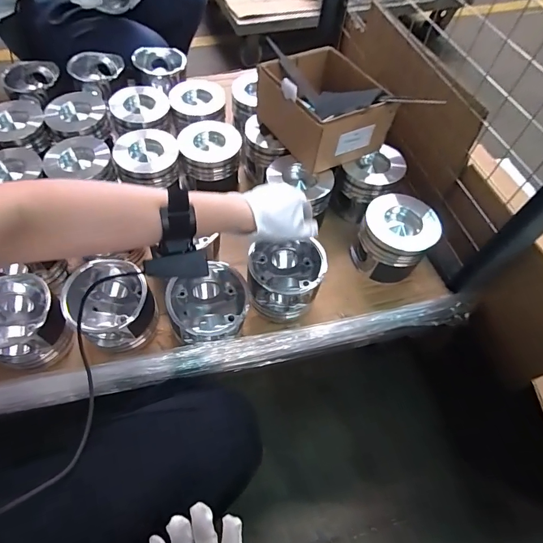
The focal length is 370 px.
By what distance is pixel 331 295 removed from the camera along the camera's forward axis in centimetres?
64.0

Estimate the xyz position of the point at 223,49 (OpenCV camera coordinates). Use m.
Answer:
(-0.208, -0.925, 1.595)

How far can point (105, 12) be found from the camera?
86.6 cm

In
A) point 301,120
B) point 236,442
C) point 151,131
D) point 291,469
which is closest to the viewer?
point 236,442

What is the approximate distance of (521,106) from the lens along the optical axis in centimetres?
50.3

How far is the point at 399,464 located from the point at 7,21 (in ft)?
4.59

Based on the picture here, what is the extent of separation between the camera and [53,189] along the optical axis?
0.32 meters

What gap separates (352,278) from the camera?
662 millimetres

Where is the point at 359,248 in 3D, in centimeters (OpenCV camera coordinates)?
(14.7, -3.7, 65.3)

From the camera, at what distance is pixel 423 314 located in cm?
61.8

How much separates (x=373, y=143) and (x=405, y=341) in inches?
18.43

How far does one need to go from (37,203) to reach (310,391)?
72.7 cm

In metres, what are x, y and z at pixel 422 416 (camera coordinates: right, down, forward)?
(0.325, 0.318, 0.823)

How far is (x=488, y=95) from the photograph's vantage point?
1.784ft

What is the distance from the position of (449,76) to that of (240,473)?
632 mm

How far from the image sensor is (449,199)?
659 millimetres

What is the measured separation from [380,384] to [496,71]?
0.63 meters

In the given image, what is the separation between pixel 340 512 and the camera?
2.309 feet

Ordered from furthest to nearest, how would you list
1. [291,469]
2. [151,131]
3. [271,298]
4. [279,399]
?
[279,399] > [291,469] > [151,131] > [271,298]

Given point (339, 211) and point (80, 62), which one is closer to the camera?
point (339, 211)

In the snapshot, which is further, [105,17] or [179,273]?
[105,17]

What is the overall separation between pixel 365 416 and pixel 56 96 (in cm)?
93.2
